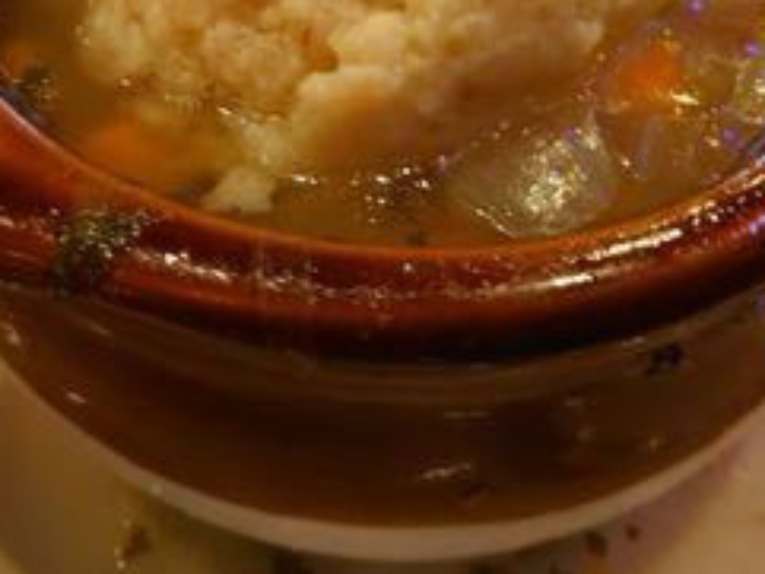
Measured from the camera, the onion piece at (538,176) is 29 centimeters away.
Measured from the camera, the brown ceramic crock is 25 centimeters away.
